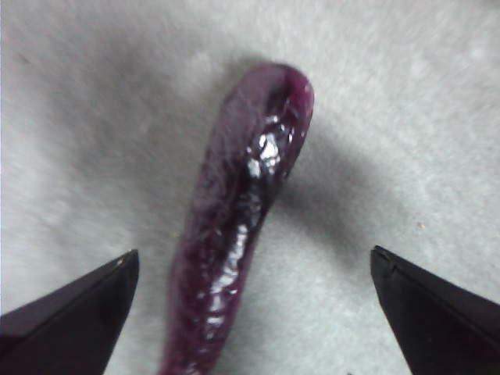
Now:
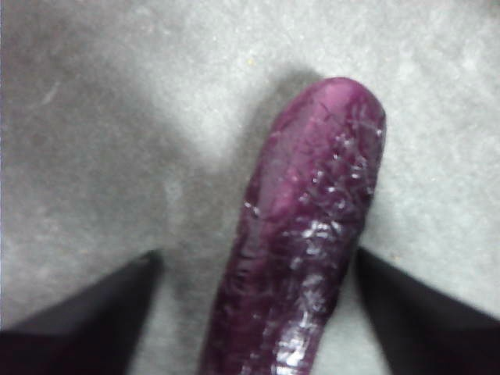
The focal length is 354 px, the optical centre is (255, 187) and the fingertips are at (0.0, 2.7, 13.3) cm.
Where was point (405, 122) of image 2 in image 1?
[421, 111]
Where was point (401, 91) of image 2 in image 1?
[414, 85]
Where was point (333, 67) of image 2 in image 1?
[352, 74]
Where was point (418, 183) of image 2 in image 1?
[438, 161]
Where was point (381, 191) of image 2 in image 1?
[404, 171]
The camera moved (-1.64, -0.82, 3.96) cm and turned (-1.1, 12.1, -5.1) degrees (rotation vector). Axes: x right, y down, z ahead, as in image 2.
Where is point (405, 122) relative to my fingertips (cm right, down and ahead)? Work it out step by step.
In image 1: (421, 111)
Lens distortion: small
With the camera's turn undone = (421, 111) rotated by (1.1, -12.1, 5.1) degrees = (343, 121)
Parallax in x = 343 − 405 = -62 px
Pixels from centre = 343 − 255 = 88 px
Depth = (focal length × move right − pixels from centre × move ahead) / parallax = (354 × (-1.64) − 88 × 3.96) / (-62) = (-580.56 − 348.48) / (-62) = -929.04 / (-62) = 15.0 cm
Right of the camera = (x − centre x) × depth / focal length = (405 − 255) × 15.0 / 354 = 6.4 cm
Down from the camera = (y − centre y) × depth / focal length = (122 − 187) × 15.0 / 354 = -2.8 cm
From the fingertips = (right, down, depth) − fingertips = (6.4, -2.8, 15.0) − (0.0, 2.7, 13.3) = (6.4, -5.5, 1.7) cm
Is that point where the fingertips would close? no
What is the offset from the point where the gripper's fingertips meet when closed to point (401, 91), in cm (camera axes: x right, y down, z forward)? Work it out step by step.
In image 1: (414, 85)
Lens distortion: small
With the camera's turn undone = (414, 85) rotated by (1.1, -12.1, 5.1) degrees = (339, 95)
Parallax in x = 339 − 401 = -62 px
Pixels from centre = 339 − 255 = 84 px
Depth = (focal length × move right − pixels from centre × move ahead) / parallax = (354 × (-1.64) − 84 × 3.96) / (-62) = (-580.56 − 332.64) / (-62) = -913.2 / (-62) = 14.7 cm
Right of the camera = (x − centre x) × depth / focal length = (401 − 255) × 14.7 / 354 = 6.1 cm
Down from the camera = (y − centre y) × depth / focal length = (91 − 187) × 14.7 / 354 = -4.0 cm
From the fingertips = (right, down, depth) − fingertips = (6.1, -4.0, 14.7) − (0.0, 2.7, 13.3) = (6.1, -6.7, 1.4) cm
Is that point where the fingertips would close? no
